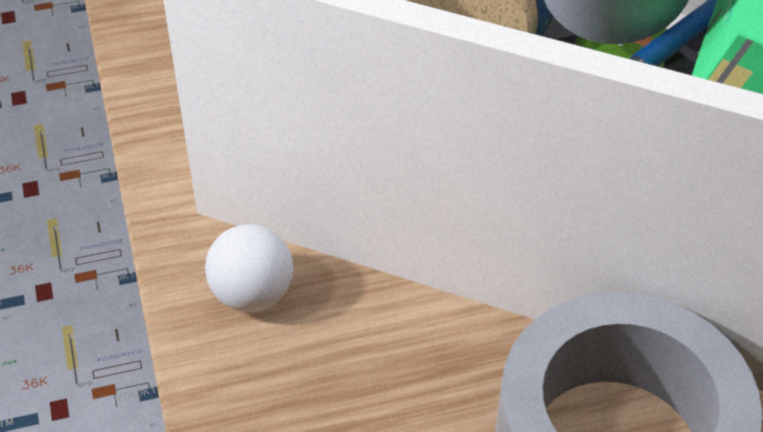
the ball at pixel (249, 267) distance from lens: 0.625 m
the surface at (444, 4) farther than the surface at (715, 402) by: 0.095 m
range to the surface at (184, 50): 0.605 m
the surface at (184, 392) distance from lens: 0.626 m
